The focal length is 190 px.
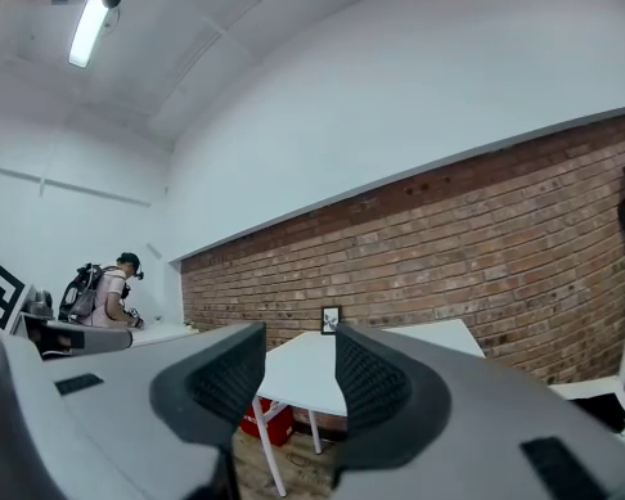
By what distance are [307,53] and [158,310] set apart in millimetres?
2773

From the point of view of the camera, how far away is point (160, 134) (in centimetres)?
193.0

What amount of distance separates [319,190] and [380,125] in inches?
17.61

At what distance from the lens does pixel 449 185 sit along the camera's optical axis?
30.53 inches

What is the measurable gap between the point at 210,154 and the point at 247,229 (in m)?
0.995

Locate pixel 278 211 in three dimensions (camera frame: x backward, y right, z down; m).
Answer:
(-1.087, -0.196, -0.222)

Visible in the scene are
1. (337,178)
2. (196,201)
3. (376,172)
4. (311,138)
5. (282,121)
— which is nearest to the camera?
(376,172)

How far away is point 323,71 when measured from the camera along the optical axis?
0.987 m

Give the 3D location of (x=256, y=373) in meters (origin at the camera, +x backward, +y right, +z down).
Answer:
(-0.092, -0.029, 0.066)

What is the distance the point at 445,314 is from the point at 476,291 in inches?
6.57

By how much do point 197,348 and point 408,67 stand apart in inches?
52.07

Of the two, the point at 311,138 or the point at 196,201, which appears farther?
the point at 196,201

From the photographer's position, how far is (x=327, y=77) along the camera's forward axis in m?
0.969

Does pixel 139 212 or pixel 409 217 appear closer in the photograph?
pixel 409 217

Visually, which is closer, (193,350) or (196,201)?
(193,350)

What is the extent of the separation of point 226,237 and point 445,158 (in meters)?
1.371

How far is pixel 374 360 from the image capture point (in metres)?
0.069

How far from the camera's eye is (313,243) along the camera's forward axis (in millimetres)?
1121

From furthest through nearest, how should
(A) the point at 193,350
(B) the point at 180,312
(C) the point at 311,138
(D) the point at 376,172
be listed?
1. (B) the point at 180,312
2. (C) the point at 311,138
3. (D) the point at 376,172
4. (A) the point at 193,350

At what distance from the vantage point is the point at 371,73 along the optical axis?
0.827m

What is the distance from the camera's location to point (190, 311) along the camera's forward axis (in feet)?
5.843

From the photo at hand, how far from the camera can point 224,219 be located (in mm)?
1345

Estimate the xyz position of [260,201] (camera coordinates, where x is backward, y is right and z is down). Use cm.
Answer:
(-116.5, -32.8, -30.7)
